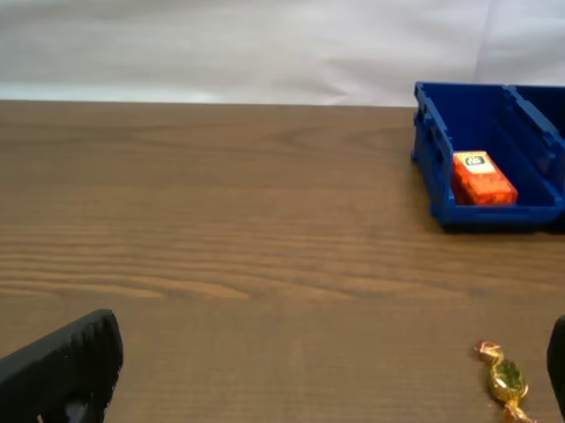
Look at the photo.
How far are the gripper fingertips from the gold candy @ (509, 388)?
About 20.9 cm.

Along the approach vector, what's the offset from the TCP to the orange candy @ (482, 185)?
About 26.6 cm.

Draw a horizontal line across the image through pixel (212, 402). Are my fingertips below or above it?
Above.

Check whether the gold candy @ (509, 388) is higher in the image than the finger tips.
No.

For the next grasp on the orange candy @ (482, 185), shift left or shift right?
Right.

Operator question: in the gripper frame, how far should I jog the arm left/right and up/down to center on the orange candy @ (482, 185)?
11.4 cm right; 9.7 cm down.

